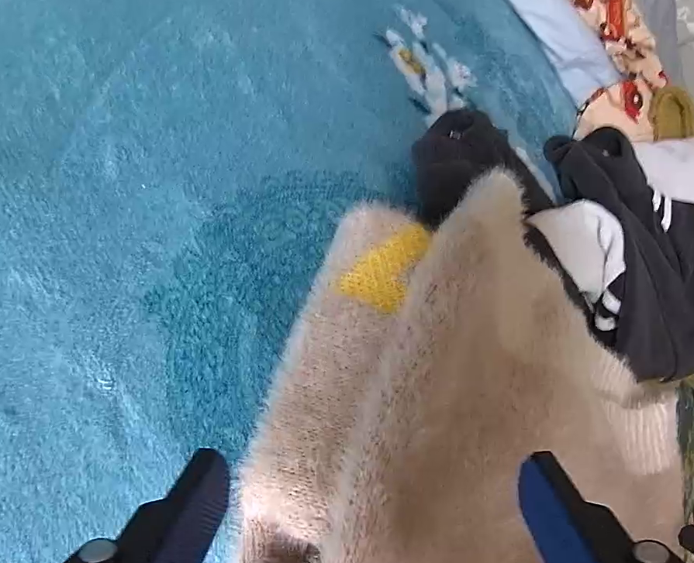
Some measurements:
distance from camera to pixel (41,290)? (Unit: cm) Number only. 13.9
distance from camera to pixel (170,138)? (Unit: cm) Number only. 18.4
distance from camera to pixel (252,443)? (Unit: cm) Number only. 17.0
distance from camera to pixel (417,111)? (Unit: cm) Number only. 29.4
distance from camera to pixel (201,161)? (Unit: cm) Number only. 19.0
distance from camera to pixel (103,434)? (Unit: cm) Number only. 13.9
